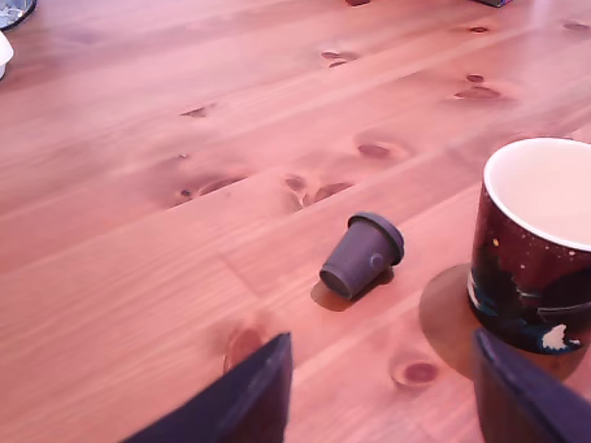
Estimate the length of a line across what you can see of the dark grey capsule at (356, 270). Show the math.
Actual size ~ 4.7 cm
Edge pixels: (341, 298), (386, 220)
Size in the image = sqrt((386 - 341)**2 + (298 - 220)**2) = 90 px
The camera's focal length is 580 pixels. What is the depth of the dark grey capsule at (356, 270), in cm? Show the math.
Depth = focal length * actual size / size in the image = 580 * 4.7 / 90 = 30.3 cm
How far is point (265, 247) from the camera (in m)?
0.338
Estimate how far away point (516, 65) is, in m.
0.538
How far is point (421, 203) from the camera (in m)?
0.378
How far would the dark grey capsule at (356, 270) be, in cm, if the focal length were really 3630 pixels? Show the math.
Depth = focal length * actual size / size in the image = 3630 * 4.7 / 90 = 189.6 cm
